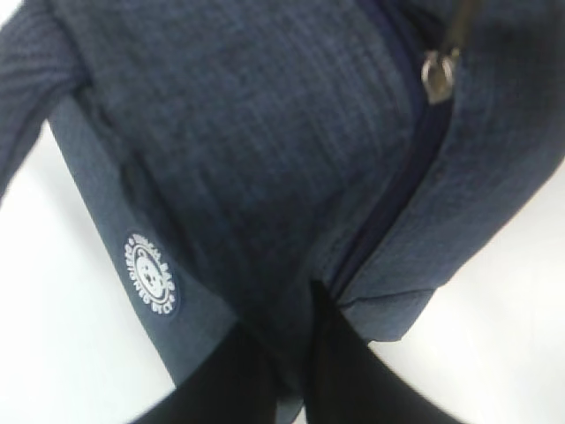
Q: Looking at this photo, is point column 100, row 406 farther from the camera than point column 335, row 403? Yes or no?
A: Yes.
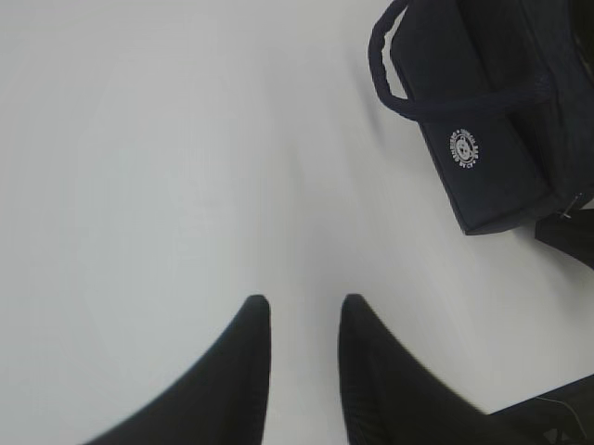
Q: Looking at this photo, is the round white logo at column 464, row 149 farther from the camera than point column 301, row 146? Yes or no?
A: No.
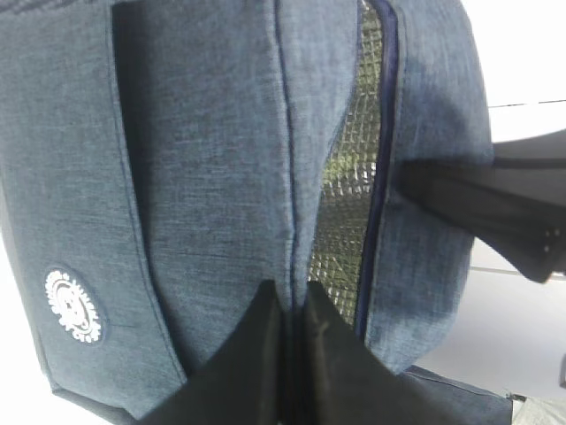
Q: Looking at this photo, is point column 271, row 329 farther from the camera than point column 507, row 31? Yes or no?
A: No.
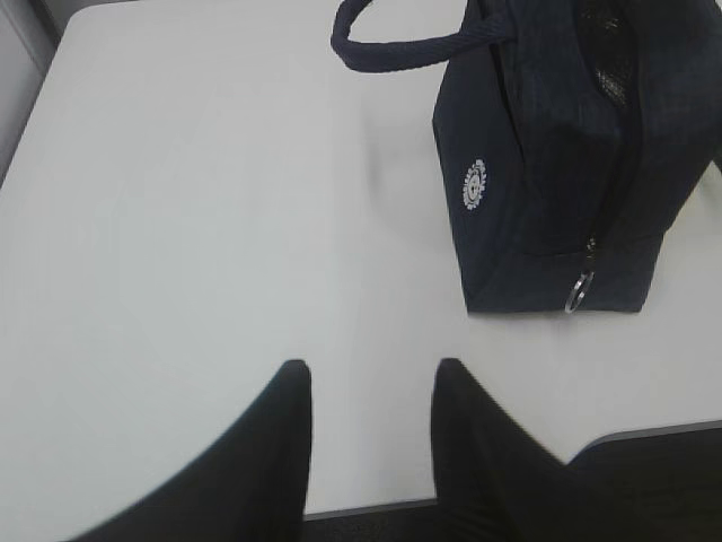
Q: Looking at this photo, is point column 715, row 473 farther from the camera than point column 55, row 229? Yes or no?
A: No.
